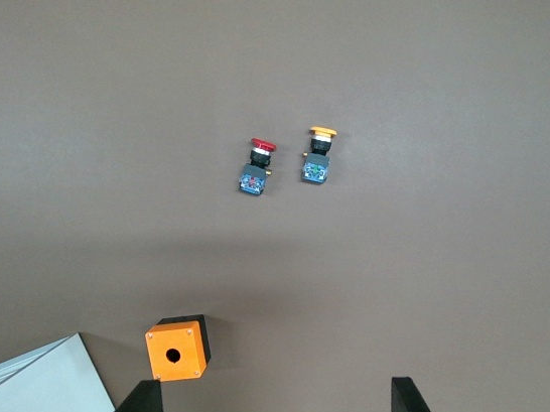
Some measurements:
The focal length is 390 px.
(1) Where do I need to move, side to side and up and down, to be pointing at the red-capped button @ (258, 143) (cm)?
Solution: Left: 4.8 centimeters, up: 15.5 centimeters.
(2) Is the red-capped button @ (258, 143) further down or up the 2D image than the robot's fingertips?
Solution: Up.
